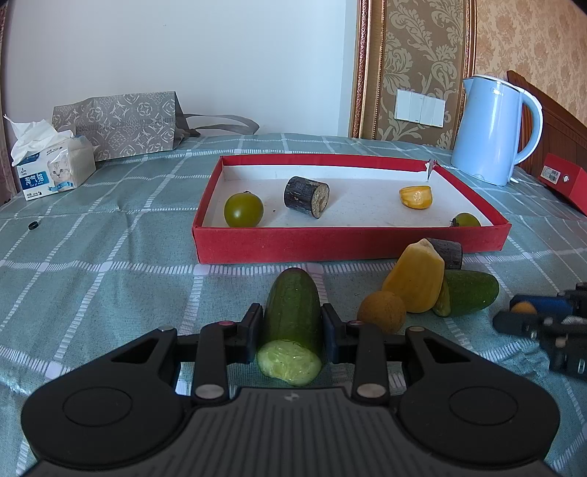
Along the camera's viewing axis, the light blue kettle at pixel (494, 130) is 0.43 m out.
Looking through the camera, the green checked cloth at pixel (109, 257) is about 0.21 m away.
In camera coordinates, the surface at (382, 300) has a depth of 0.16 m.
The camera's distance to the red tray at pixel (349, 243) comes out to 0.21 m.
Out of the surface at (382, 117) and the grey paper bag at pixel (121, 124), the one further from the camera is the surface at (382, 117).
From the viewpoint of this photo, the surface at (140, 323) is 0.15 m away.
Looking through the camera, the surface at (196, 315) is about 0.17 m away.
